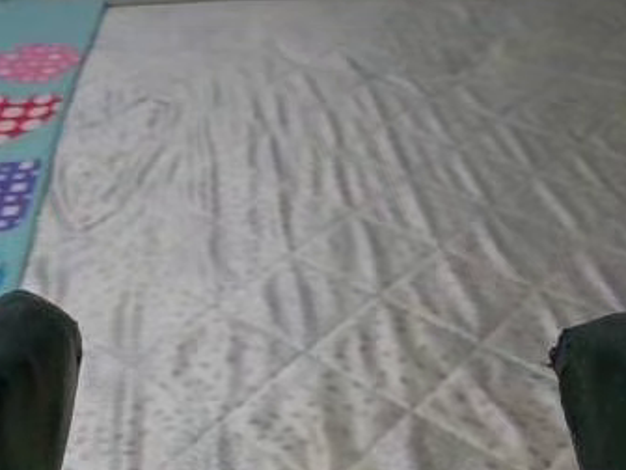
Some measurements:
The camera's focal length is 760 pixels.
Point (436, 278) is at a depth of 686 mm.
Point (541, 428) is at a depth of 547 mm.
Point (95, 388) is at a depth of 566 mm.
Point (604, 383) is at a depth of 93 mm.
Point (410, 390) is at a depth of 574 mm.
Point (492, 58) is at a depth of 1105 mm.
